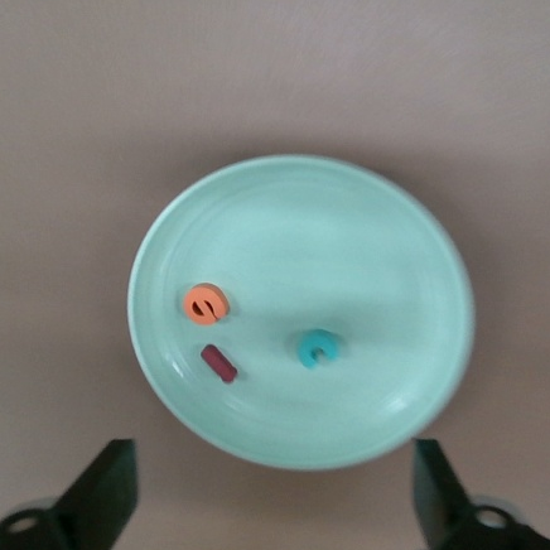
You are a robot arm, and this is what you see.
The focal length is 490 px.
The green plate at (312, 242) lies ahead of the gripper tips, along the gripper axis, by 0.128 meters.
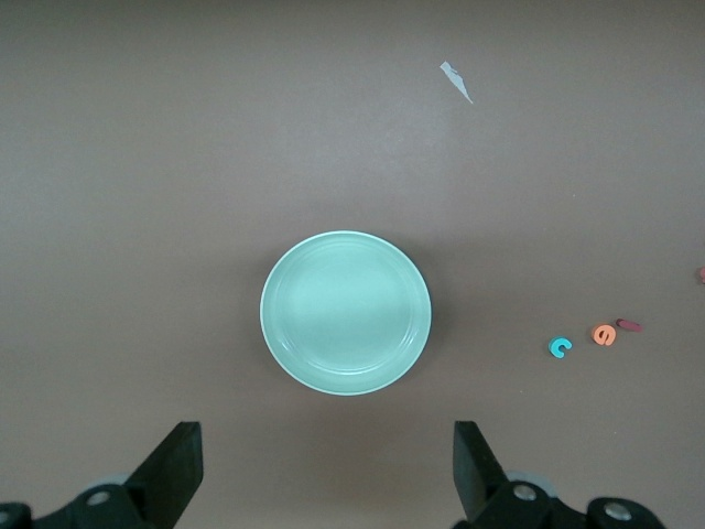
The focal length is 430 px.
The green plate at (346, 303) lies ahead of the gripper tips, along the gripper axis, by 0.348 meters.
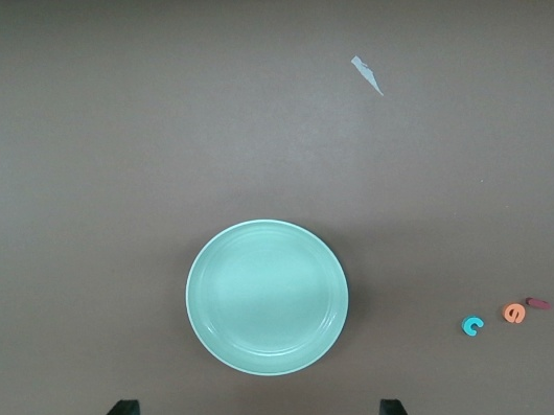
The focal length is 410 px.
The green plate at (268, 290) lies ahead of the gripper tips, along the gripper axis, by 0.347 meters.
